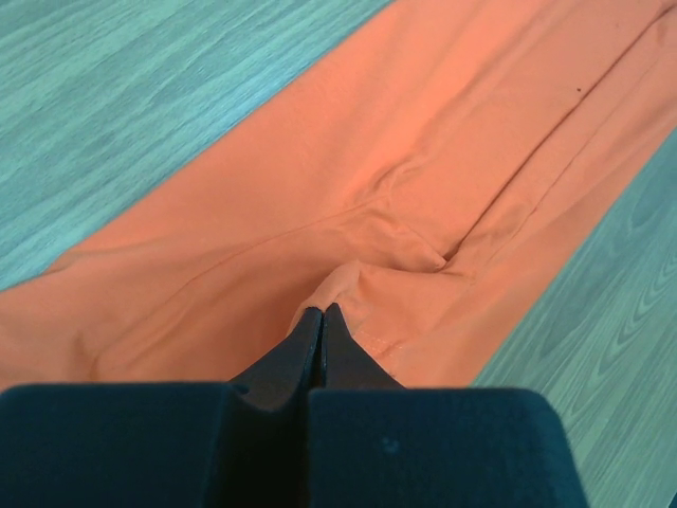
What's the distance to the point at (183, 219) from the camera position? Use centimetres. It's about 21.3 cm away.
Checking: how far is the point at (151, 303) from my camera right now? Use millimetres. It's roughly 204 mm from the lens.
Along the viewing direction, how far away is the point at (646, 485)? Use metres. I'd estimate 0.399 m.
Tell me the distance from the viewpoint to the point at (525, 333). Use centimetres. Around 32.6 cm.
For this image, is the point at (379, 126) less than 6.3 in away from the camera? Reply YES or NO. NO
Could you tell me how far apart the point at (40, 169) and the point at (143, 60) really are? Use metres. Around 0.074 m.
